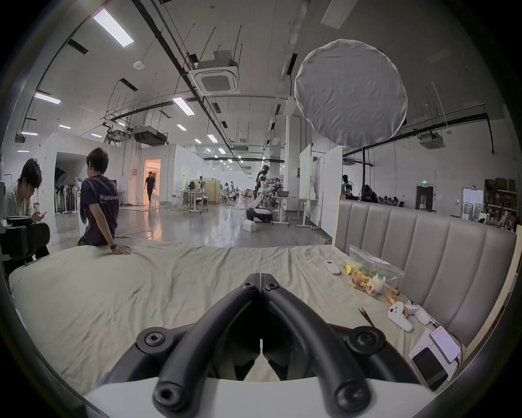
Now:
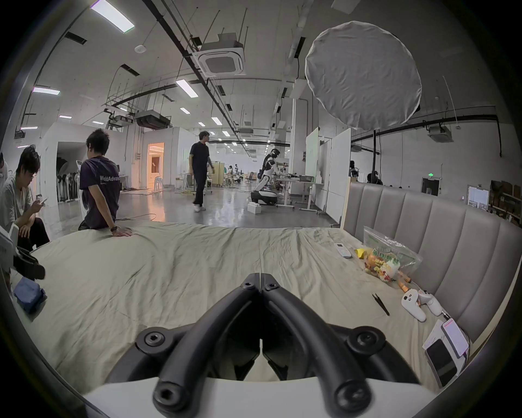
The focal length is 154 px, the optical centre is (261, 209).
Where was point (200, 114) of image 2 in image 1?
[196, 131]
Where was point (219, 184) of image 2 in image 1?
[215, 201]
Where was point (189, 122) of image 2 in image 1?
[186, 139]
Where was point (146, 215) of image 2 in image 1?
[143, 233]
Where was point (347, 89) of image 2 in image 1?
[335, 109]
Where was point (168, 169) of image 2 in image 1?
[164, 186]
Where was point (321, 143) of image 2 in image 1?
[314, 159]
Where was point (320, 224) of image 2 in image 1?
[314, 240]
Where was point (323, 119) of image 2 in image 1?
[315, 135]
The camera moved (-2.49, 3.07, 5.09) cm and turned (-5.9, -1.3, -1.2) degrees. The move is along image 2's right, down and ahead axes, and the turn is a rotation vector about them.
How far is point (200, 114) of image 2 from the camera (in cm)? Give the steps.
Same point in image 1: (196, 131)
Lens distortion: too large to triangulate
Depth ≈ 634.5 cm
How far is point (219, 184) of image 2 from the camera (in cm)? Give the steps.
Same point in image 1: (215, 201)
Lens distortion: small
Corrected for the turn = (215, 201) rotated by (5.9, 1.3, 1.2) degrees = (219, 184)
Disparity in x = 219 - 219 = 0 px, too small to triangulate
Depth ≈ 688.0 cm
